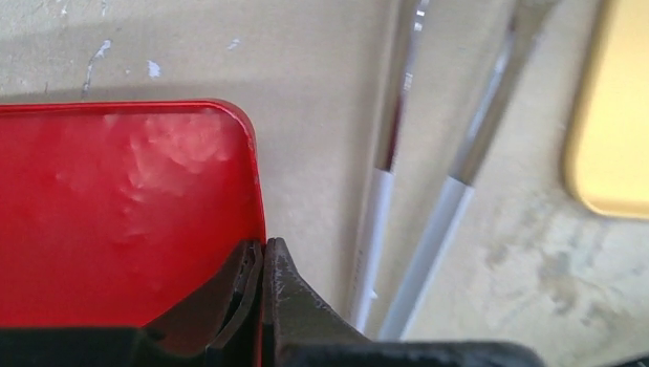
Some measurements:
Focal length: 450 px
straight-line distance the spot at pixel (x=196, y=335) to the red lid near (x=25, y=210) (cm) = 13.9
straight-line distance the spot at pixel (x=61, y=181) to the spot at pixel (x=174, y=2) (cm) = 8.8
straight-line distance the spot at pixel (x=553, y=22) to the spot at pixel (x=592, y=251) (cm) = 14.7
straight-line distance the spot at pixel (x=135, y=275) to the spot at pixel (x=466, y=139) (cm) = 17.9
camera depth of the red lid near (x=25, y=210) (cm) = 16.9
lens-to-spot at pixel (x=135, y=275) distance (cm) = 17.8
